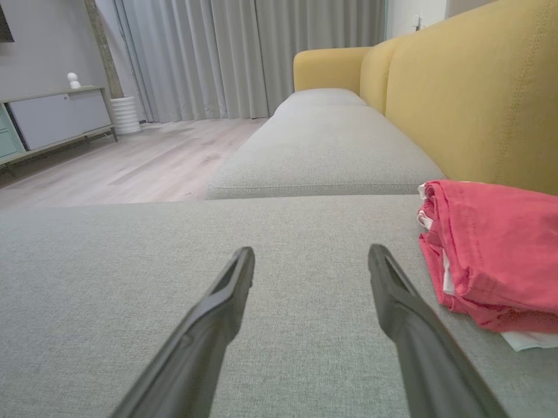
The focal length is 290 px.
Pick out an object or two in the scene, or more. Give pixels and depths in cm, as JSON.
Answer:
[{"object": "garment", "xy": [539, 261], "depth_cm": 16.8}]

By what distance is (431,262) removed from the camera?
0.793ft

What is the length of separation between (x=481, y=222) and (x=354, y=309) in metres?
0.114

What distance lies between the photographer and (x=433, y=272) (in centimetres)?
23.0

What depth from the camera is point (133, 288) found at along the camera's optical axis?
260 millimetres

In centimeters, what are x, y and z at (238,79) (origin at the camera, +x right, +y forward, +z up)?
(-46.3, 349.6, 149.2)

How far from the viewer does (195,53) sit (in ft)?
11.345

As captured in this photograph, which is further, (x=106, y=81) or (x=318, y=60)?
(x=106, y=81)

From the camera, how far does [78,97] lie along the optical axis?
2464mm

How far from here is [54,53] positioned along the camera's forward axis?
101.48 inches

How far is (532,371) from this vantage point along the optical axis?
154 mm

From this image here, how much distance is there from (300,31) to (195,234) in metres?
3.492

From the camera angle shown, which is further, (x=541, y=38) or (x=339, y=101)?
(x=339, y=101)

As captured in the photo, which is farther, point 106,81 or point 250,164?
point 106,81

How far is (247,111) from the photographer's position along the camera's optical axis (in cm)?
364.3

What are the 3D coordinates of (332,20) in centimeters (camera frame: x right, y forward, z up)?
(57.0, 313.1, 200.9)

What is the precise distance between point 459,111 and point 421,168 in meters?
0.152
